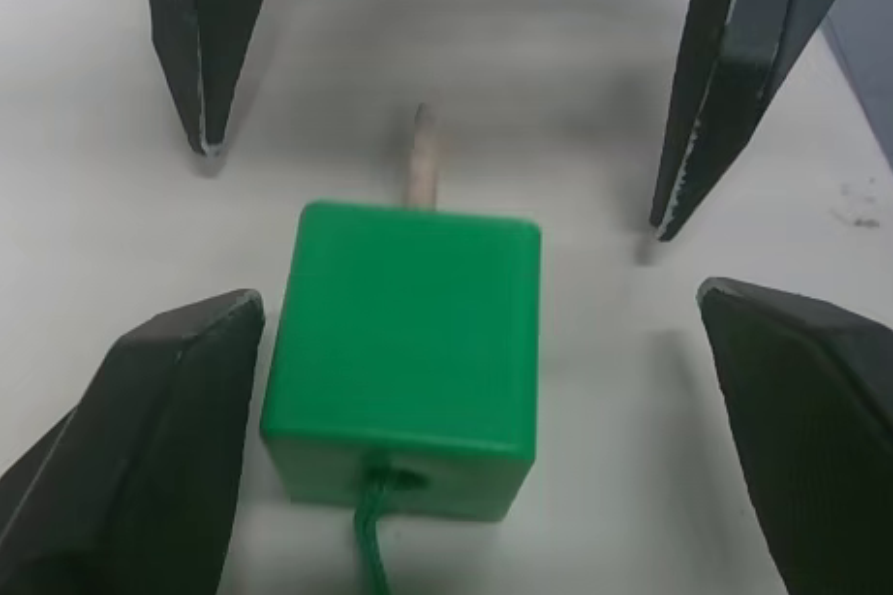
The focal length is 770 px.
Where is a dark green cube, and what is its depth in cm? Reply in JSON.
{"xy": [405, 351], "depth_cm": 8.3}
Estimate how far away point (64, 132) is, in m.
0.131
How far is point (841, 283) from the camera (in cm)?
11.9
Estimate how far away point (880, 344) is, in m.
0.071
